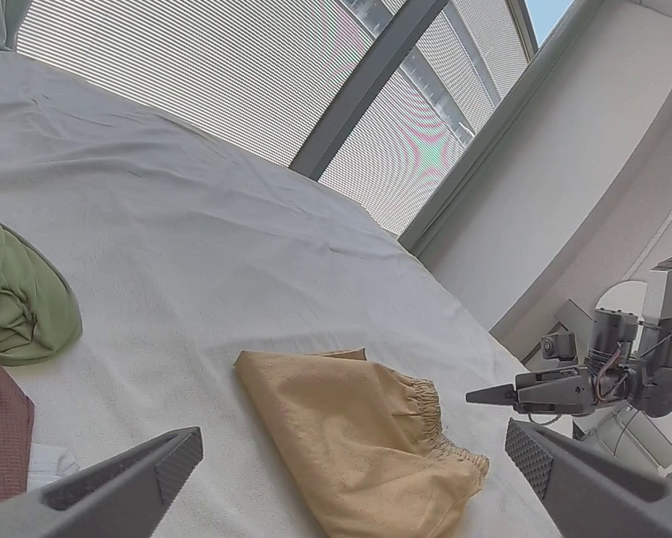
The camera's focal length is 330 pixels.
Distance of point (605, 445) from camera < 4 m? Reply YES or NO. -> YES
Checking: how far is point (484, 5) from my camera right now, in meters? -> 1.40
Give me the depth of point (288, 525). I need it in meters. -> 0.22
Compute the depth of point (110, 177) in camera coordinates. I need it in meters. -> 0.44
How far is point (508, 268) from where the picture was taken, in meters? -> 1.93
Looking at this photo, is point (330, 221) or point (469, 291) farther from where the picture was taken? -> point (469, 291)
